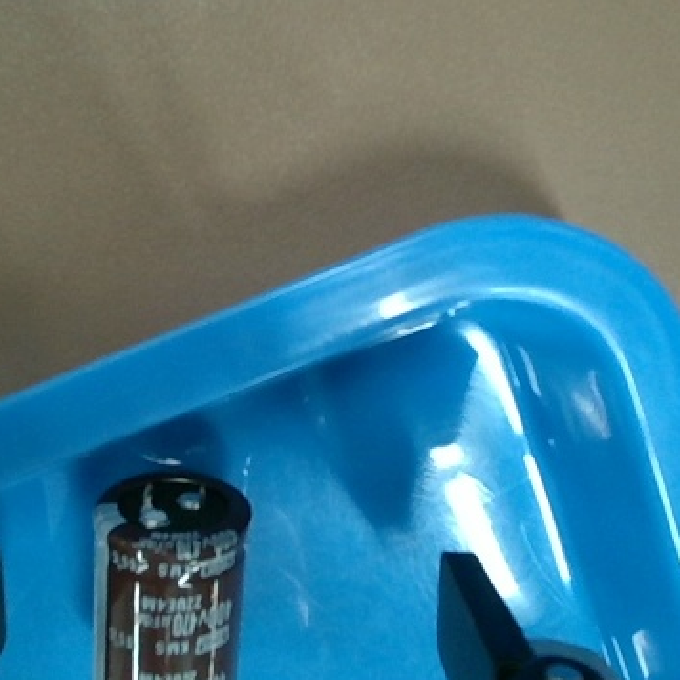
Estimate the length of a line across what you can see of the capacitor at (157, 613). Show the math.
Real size ≈ 2.6 cm
Endpoints: (96, 613), (239, 613)
Apparent size = 239 - 96 = 143 px
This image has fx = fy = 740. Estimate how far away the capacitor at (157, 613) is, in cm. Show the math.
Depth = focal length * real size / apparent size = 740 * 2.6 / 143 = 13.5 cm
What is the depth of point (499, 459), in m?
0.15
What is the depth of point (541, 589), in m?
0.16
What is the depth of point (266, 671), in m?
0.17
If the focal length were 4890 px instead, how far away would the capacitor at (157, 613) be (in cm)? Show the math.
Depth = focal length * real size / apparent size = 4890 * 2.6 / 143 = 88.9 cm
